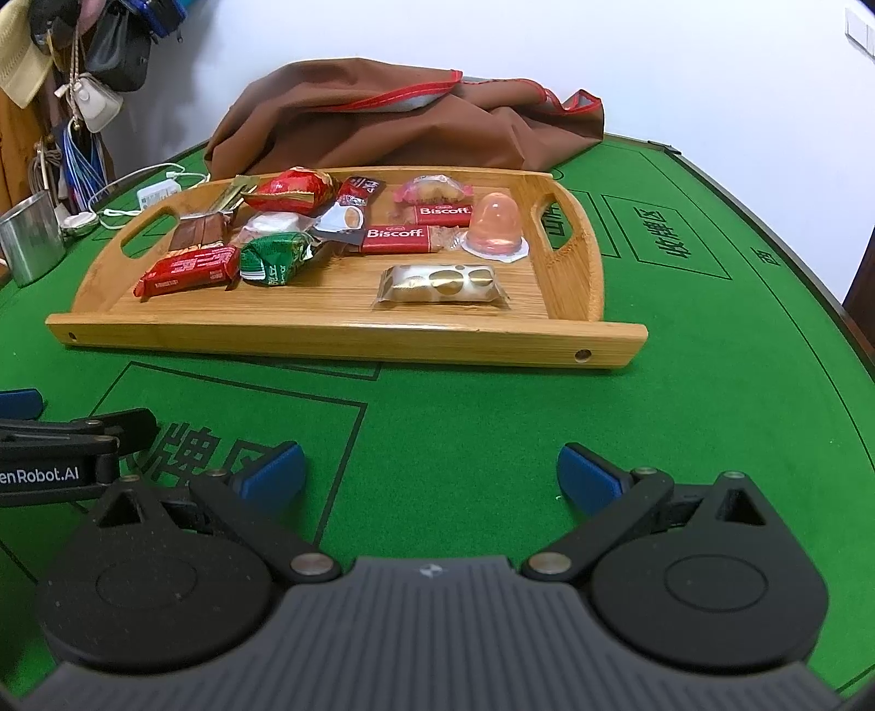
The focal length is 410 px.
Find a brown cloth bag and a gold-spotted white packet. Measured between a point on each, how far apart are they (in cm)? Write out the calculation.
Brown cloth bag: at (323, 112), depth ≈ 34.6 cm
Gold-spotted white packet: at (405, 282), depth ≈ 21.1 cm
Gap in the image plane ≈ 22.0 cm
Depth gap = 34.6 - 21.1 = 13.5 cm
Total distance = √(gap in the image plane² + depth gap²) = √(22.0² + 13.5²) = 25.8 cm
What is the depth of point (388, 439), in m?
0.167
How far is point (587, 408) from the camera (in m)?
0.179
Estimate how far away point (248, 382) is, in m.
0.190
